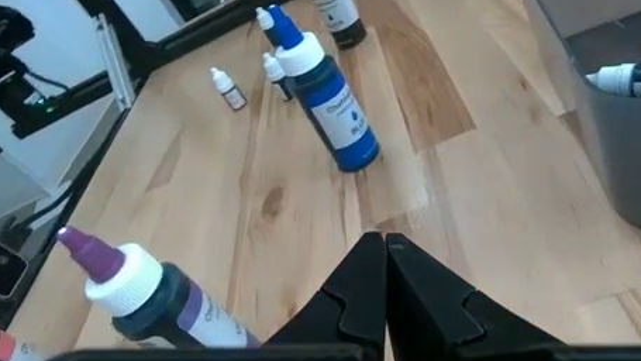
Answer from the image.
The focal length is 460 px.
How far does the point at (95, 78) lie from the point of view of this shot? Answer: 79.9 cm
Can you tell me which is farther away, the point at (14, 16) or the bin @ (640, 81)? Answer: the point at (14, 16)
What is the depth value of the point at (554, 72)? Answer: 27.1 cm
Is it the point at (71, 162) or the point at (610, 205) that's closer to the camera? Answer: the point at (610, 205)
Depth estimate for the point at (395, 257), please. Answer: 8.7 cm
